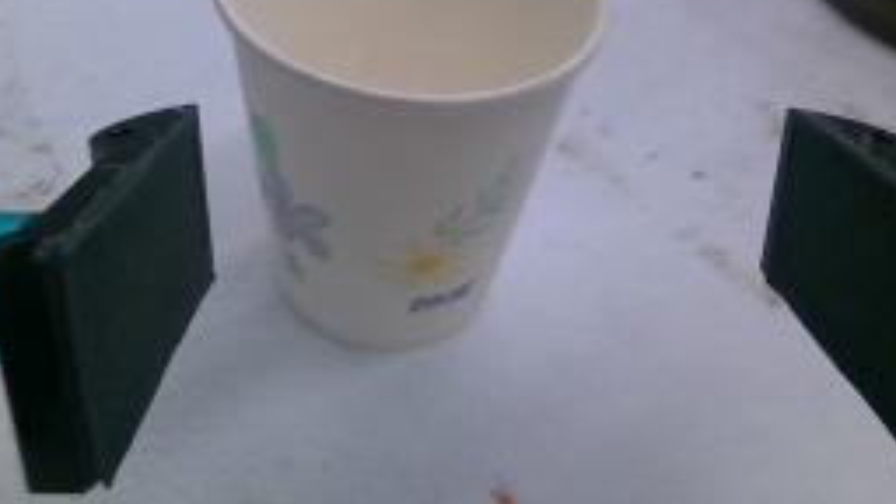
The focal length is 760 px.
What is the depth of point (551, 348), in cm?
17.7
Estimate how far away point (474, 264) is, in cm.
15.6
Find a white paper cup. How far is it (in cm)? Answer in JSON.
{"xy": [411, 8], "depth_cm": 16.5}
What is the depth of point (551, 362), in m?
0.174
